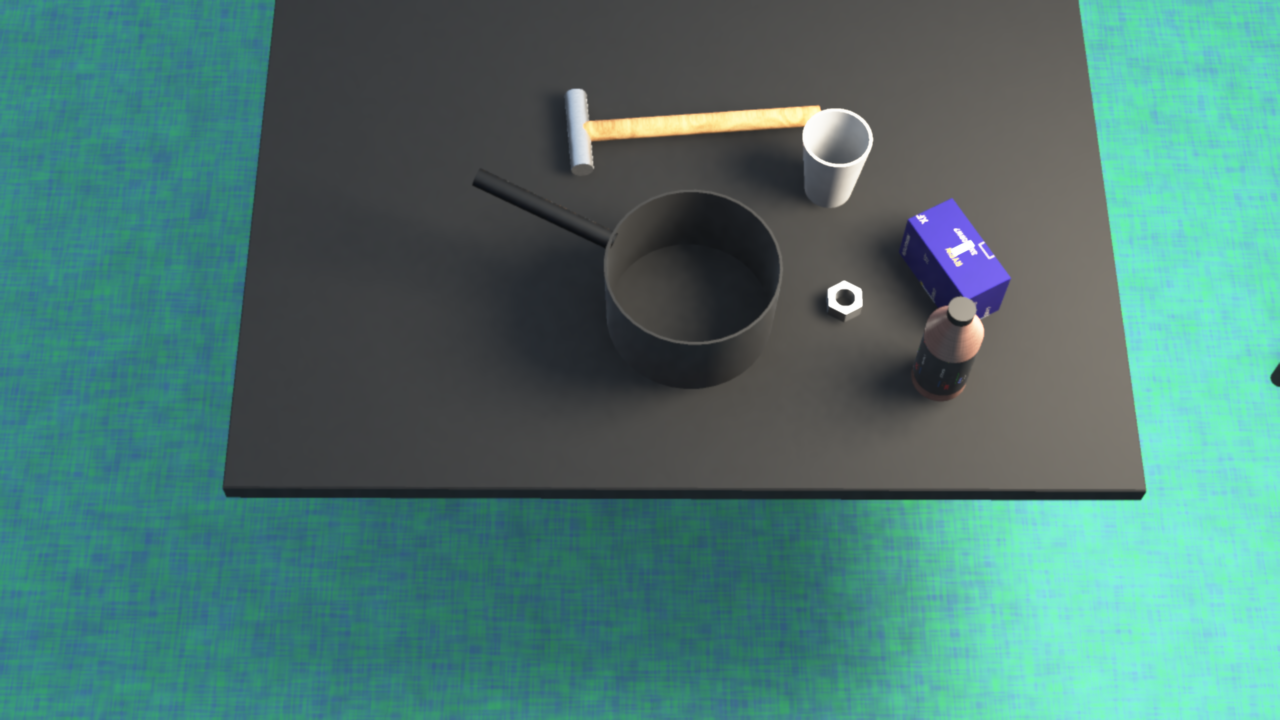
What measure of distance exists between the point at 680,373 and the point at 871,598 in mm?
709

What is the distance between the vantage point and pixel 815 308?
219.7 centimetres

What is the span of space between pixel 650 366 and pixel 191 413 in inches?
37.73

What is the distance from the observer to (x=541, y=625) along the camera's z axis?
8.684 ft

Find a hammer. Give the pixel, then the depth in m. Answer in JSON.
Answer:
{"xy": [665, 126], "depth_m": 2.284}

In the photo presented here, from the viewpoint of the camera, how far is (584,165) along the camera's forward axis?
225.8 cm

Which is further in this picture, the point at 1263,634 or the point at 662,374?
the point at 1263,634

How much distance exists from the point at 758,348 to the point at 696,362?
3.60 inches

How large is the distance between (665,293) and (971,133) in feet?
1.462

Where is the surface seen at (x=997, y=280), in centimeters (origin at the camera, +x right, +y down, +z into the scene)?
(40.7, -9.0, 213.0)

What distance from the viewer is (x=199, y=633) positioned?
8.640ft

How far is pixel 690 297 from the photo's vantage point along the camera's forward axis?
2.197 m

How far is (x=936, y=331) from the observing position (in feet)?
6.703

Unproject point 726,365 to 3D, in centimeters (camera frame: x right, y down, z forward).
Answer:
(9.7, 0.6, 210.9)

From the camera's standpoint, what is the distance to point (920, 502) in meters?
2.743

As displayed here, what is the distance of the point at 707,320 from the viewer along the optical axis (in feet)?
7.162

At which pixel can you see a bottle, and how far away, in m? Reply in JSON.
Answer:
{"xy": [947, 350], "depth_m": 2.042}

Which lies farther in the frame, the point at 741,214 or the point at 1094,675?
the point at 1094,675

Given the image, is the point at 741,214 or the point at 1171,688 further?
the point at 1171,688
